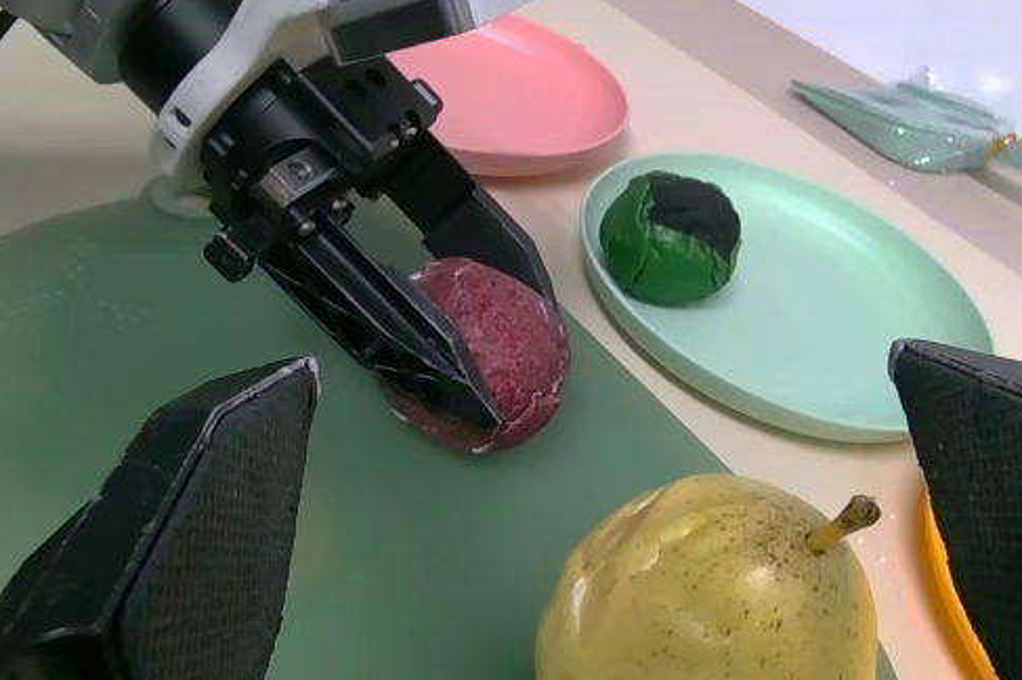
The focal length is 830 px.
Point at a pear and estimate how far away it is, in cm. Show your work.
Location: (706, 639)
Edges: (538, 646), (876, 651)
Size in the image = sqrt((876 - 538)^2 + (651 - 646)^2) = 338 px
True size ≈ 6.9 cm
Depth = focal length * true size / size in the image = 830 * 6.9 / 338 = 16.9 cm
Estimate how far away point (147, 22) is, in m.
0.219
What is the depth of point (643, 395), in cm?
31.0
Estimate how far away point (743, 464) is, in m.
0.297
